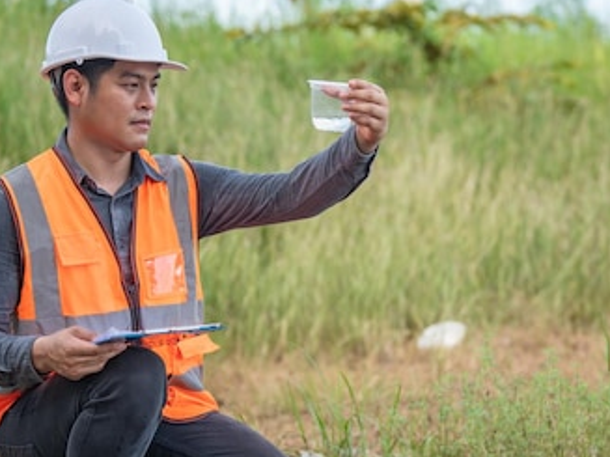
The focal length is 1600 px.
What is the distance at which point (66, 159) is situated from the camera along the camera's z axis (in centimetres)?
442

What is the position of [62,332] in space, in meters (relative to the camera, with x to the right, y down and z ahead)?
(-0.59, 0.26, 3.93)

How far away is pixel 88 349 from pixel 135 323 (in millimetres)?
463

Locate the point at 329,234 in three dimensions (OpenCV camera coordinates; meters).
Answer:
(0.14, 0.03, 9.21)

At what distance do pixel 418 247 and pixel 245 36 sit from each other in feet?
10.4

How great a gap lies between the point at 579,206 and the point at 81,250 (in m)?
6.37

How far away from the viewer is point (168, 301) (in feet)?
14.4

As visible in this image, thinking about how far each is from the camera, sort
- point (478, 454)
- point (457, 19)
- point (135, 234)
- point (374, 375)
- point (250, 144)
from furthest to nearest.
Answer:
point (457, 19) → point (250, 144) → point (374, 375) → point (478, 454) → point (135, 234)

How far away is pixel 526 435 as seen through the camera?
539 centimetres

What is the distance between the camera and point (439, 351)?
811 cm

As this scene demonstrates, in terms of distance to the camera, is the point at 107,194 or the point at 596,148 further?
the point at 596,148

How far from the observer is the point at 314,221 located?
9.31 m

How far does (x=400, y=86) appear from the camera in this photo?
11.8 m

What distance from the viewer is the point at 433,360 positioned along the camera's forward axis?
26.0 feet

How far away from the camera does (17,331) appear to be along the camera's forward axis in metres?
4.34

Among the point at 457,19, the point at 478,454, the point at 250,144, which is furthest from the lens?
the point at 457,19

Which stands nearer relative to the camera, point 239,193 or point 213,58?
point 239,193

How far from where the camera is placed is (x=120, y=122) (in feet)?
14.3

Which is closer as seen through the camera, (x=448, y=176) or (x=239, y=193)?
(x=239, y=193)

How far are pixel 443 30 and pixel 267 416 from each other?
19.8 ft

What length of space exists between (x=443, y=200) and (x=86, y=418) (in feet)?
19.2

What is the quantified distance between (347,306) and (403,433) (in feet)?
9.03

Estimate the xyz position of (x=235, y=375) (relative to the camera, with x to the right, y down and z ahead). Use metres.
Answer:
(-0.34, 0.73, 7.90)
